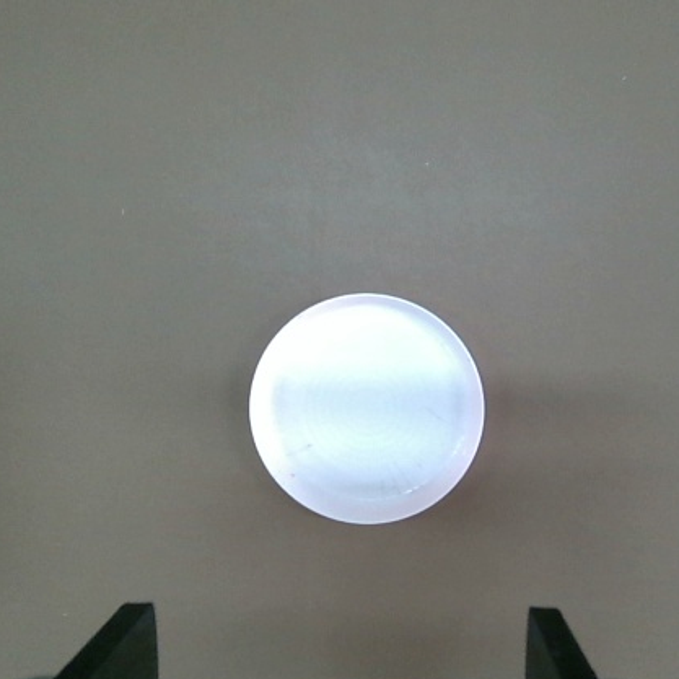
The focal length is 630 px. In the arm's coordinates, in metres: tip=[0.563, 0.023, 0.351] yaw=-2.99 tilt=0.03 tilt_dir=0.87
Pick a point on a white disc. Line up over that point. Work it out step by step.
White disc: pixel (365, 403)
Going straight down, the gripper lands at: (382, 408)
Error right in the image ≈ -0.013 m
Error up in the image ≈ 0.005 m
Image right, in the arm's axes = (cos(yaw), sin(yaw)) = (cos(-2.99), sin(-2.99)) = (-0.989, -0.151)
Image up, in the arm's axes = (-sin(yaw), cos(yaw)) = (0.151, -0.989)
Move = error right × image right + error up × image up = -0.013 × (-0.989, -0.151) + 0.005 × (0.151, -0.989) = (0.014, -0.003) m
Target = tip + move = (0.563, 0.023) + (0.014, -0.003) = (0.577, 0.020) m
Length of the move = √(0.014² + (-0.003)²) = 0.014 m
Lined up already (within 0.02 m)? 0.014 < 0.02, so yes
